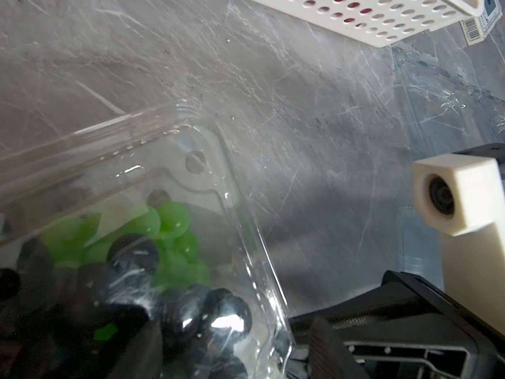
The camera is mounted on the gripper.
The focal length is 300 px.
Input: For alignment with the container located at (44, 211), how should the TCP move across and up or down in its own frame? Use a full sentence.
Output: The alignment correction needed for the container located at (44, 211) in the end effector's frame is 9.4 cm left and 0.4 cm up.
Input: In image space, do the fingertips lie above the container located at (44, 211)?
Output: No.
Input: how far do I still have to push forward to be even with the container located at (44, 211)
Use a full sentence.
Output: For the fingertips to be even with the container located at (44, 211), the arm must advance 5.9 cm.
